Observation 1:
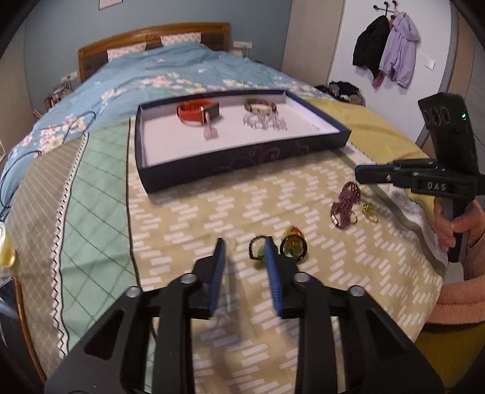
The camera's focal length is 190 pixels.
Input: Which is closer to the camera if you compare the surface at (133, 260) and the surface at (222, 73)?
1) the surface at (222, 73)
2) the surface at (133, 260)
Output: 2
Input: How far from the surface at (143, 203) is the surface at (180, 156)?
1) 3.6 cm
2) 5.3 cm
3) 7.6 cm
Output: 3
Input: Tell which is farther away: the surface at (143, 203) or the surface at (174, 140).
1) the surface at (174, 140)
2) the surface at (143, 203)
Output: 1
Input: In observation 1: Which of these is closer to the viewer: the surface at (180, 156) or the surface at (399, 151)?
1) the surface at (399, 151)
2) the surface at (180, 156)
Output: 2
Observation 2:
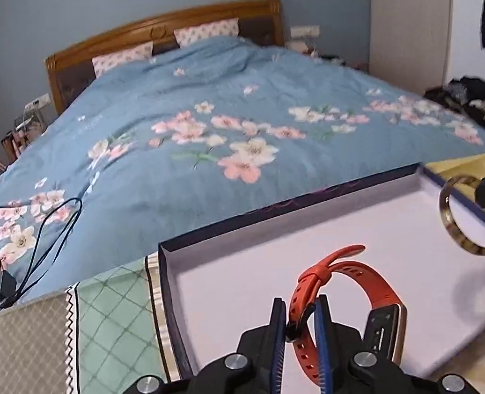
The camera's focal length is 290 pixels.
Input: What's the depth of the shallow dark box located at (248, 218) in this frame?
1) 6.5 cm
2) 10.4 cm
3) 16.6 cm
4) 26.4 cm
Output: 4
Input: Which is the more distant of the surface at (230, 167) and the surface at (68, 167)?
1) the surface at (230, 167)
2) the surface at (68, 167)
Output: 2
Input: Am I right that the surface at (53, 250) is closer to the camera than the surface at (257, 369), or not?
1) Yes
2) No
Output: 2
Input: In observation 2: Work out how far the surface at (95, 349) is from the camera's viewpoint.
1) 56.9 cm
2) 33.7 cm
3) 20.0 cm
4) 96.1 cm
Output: 3
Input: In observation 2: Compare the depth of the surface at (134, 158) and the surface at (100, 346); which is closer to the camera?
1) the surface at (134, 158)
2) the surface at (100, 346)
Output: 2
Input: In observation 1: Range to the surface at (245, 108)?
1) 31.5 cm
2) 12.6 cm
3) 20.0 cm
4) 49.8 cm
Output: 1
